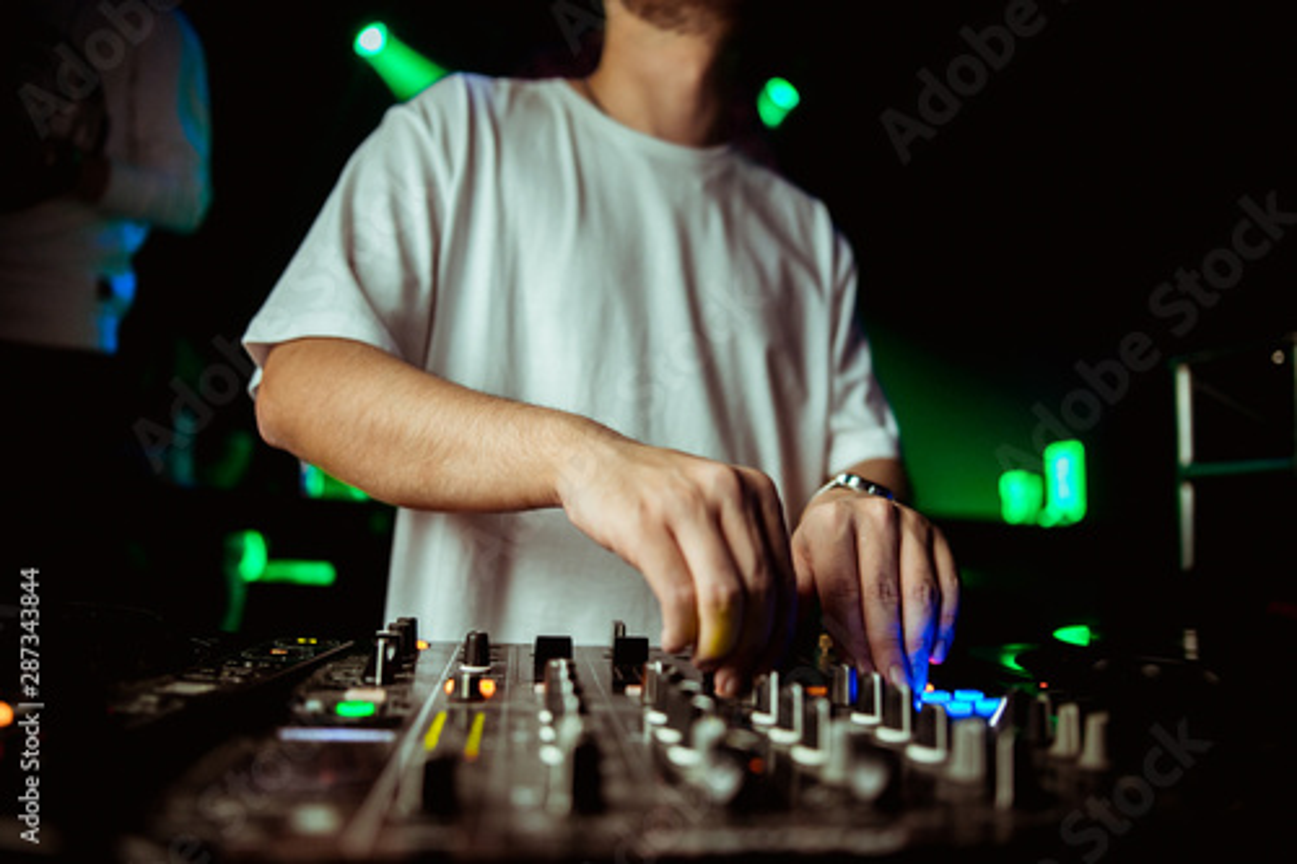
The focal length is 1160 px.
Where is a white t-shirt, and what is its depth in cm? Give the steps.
Location: (582, 325)
Opposite edges: (328, 206), (893, 455)
Size in pixels = √((893 − 328)² + (455 − 206)²) = 617 px
Physical size ≈ 50.0 cm
Depth = focal length × physical size / size in pixels = 1160 × 50.0 / 617 = 94.0 cm
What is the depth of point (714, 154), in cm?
105.1
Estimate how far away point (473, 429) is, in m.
0.651
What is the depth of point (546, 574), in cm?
88.3
